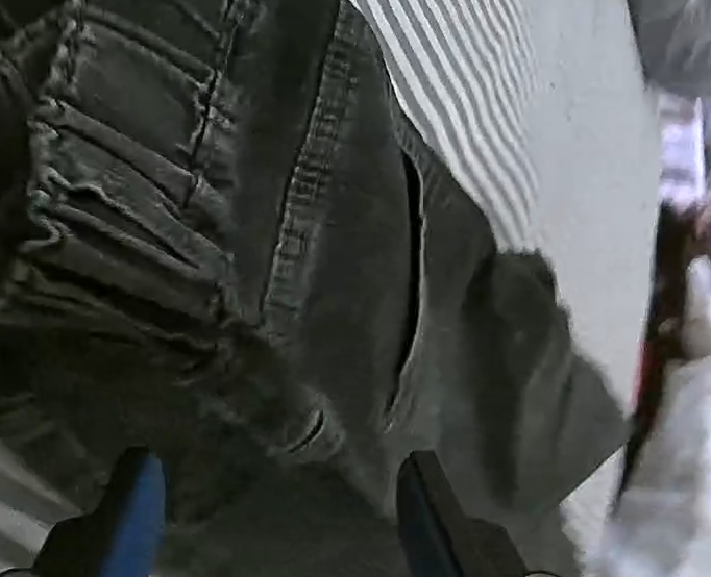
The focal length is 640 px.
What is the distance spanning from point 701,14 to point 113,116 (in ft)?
3.858

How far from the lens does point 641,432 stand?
179.2cm

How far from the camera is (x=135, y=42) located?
14.2 centimetres

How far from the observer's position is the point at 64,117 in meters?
0.125

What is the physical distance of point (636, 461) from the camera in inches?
66.87

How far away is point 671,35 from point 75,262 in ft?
3.886

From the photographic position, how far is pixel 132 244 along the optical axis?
0.434 ft

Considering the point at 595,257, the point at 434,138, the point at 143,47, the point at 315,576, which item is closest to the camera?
the point at 143,47

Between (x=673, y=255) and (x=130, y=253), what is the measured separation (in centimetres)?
226.0

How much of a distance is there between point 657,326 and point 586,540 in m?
1.386

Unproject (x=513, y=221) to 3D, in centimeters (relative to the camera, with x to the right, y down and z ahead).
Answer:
(11.4, -4.8, 45.0)

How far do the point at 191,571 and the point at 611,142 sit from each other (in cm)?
76.2

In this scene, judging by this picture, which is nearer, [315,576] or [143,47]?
[143,47]

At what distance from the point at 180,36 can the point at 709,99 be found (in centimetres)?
126.2

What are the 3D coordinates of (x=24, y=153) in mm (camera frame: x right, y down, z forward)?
(-73, -31, 127)

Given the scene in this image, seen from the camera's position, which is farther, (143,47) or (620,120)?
(620,120)

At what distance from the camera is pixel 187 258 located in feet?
0.462

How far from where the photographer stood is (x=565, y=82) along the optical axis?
0.588 metres

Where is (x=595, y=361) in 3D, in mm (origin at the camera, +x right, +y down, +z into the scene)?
(288, 86, 726)

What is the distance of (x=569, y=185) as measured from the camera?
590 millimetres

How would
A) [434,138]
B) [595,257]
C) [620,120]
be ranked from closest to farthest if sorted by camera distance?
[434,138] < [595,257] < [620,120]

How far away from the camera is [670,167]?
2205 mm
